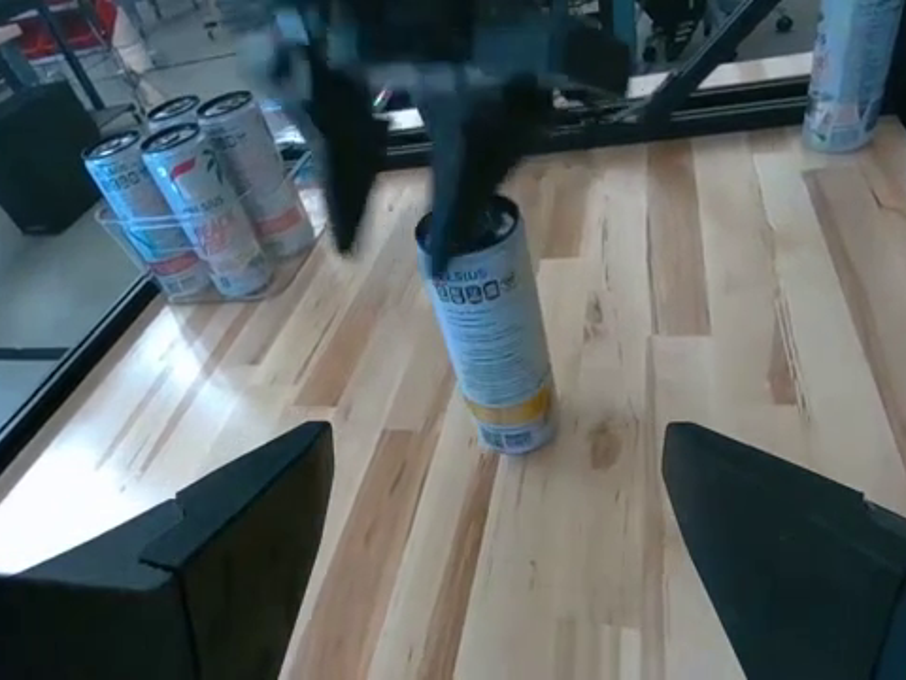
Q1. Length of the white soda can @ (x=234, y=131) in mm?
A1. Best guess, 159 mm.

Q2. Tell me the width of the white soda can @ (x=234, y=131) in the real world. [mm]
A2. It's about 51 mm across.

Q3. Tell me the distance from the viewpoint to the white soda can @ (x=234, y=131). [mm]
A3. Its depth is about 548 mm.

